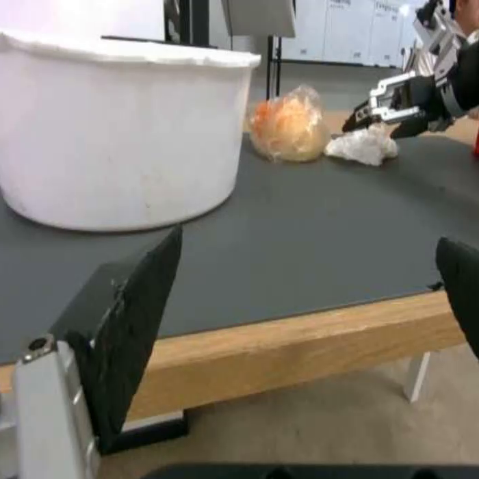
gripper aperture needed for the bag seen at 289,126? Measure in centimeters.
The bag seen at 289,126: about 9.3 cm.
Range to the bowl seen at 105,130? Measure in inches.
Around 7.6 in.
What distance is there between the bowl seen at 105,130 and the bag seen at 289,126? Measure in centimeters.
23.5 cm
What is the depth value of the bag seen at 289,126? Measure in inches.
It's 15.4 in away.
